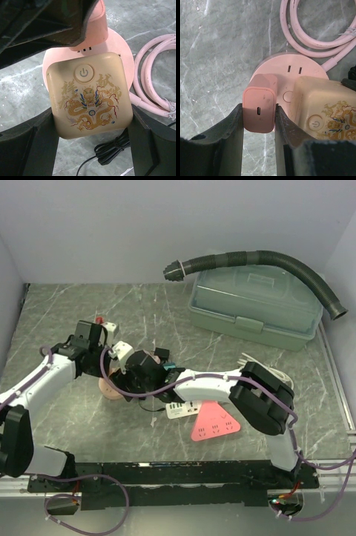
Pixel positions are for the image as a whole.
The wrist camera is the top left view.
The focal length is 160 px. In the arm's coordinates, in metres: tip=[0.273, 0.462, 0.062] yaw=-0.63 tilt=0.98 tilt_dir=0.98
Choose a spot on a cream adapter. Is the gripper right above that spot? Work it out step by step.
Cream adapter: pixel (90, 95)
Spot straight below the gripper: (95, 107)
Gap right in the picture: about 0.000 m
Gap up in the picture: about 0.009 m
Picture right, in the arm's axes = (cos(yaw), sin(yaw)) = (cos(-0.63), sin(-0.63)) = (0.808, -0.589)
Picture up, in the arm's axes = (-sin(yaw), cos(yaw)) = (0.589, 0.808)
Move = gap right * picture right + gap up * picture up = 0.000 * (0.808, -0.589) + 0.009 * (0.589, 0.808) = (0.005, 0.007) m
Target = tip + move = (0.273, 0.462) + (0.005, 0.007) = (0.278, 0.469) m
Length of the move = sqrt(0.005^2 + 0.007^2) = 0.009 m
Lined up (within 0.02 m)? 0.009 < 0.02, so yes
